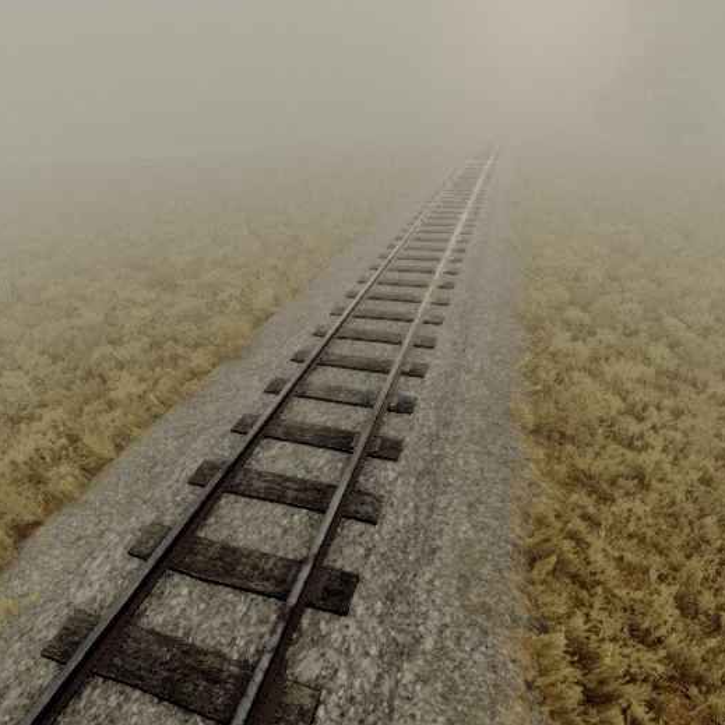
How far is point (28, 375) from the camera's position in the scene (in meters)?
8.91

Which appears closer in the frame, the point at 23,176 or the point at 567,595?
the point at 567,595

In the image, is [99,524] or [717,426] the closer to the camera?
[99,524]

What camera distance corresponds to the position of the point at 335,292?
11561 millimetres

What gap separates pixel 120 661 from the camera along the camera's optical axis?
379 cm

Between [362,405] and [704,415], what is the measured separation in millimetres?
5358

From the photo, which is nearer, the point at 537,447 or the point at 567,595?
the point at 567,595

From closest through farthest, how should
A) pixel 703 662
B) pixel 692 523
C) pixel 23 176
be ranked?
1. pixel 703 662
2. pixel 692 523
3. pixel 23 176

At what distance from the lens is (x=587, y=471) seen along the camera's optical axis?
6.16 metres

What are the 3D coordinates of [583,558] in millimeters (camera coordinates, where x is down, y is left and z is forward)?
(2209, -2491, 5073)

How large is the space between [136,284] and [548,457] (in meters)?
11.4

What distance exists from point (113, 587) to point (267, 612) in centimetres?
164

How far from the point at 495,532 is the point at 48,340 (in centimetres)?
1017

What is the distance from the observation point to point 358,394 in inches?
285

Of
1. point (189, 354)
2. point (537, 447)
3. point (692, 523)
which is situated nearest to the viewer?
point (692, 523)

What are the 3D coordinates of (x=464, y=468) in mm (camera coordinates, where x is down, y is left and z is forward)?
(1423, -1365, 6007)

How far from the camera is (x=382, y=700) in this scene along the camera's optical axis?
3634 millimetres

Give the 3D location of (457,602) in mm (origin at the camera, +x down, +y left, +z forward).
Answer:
(2370, -935, 4398)

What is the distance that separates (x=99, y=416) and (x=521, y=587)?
6790 mm

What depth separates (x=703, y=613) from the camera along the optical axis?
4612 mm
